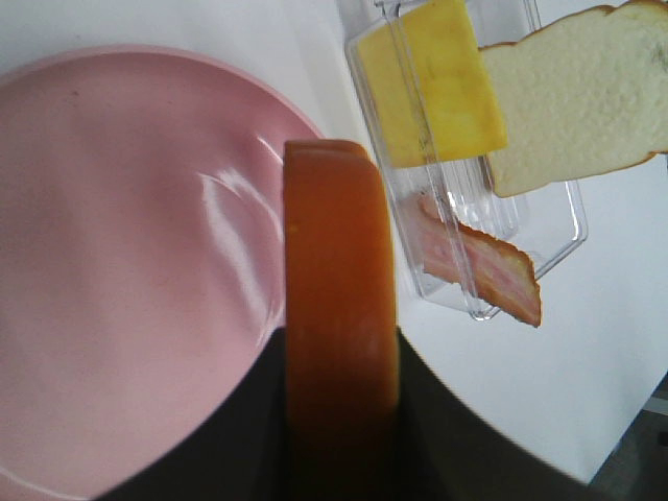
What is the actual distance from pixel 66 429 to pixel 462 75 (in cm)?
23.8

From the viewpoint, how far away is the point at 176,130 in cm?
24.1

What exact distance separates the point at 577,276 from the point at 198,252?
1.182 ft

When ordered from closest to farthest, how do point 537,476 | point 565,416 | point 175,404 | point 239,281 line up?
1. point 537,476
2. point 175,404
3. point 239,281
4. point 565,416

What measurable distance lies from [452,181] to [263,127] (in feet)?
0.536

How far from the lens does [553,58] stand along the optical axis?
0.328m

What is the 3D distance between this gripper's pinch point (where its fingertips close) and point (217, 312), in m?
0.143

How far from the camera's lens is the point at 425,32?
261 millimetres

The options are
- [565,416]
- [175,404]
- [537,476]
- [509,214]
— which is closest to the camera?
[537,476]

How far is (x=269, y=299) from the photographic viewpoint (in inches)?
10.58

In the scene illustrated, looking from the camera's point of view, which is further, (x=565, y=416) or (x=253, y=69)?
(x=565, y=416)

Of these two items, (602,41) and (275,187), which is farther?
(602,41)

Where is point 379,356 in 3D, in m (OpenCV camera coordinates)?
(0.008, 0.021, 0.083)

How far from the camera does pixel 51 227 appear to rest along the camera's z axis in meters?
0.211

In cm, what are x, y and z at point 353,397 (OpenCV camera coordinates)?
(0.3, 2.7, 8.1)

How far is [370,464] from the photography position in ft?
0.271

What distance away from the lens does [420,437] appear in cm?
7.4

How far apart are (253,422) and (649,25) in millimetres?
329

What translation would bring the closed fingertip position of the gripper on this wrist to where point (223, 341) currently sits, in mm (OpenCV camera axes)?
(-53, 24, 133)

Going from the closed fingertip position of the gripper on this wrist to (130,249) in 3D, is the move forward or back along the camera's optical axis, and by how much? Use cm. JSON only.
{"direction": "forward", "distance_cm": 10.9}

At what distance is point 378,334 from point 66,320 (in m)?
0.176

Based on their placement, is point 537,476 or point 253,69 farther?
point 253,69

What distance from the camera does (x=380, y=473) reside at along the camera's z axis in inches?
3.30

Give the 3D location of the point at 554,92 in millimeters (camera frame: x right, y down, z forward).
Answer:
(143, -87, 334)

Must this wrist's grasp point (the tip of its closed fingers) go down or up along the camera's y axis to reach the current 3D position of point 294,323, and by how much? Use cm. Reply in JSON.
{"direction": "up", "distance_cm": 1.7}

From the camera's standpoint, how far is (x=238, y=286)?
0.850ft

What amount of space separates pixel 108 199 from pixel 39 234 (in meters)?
0.030
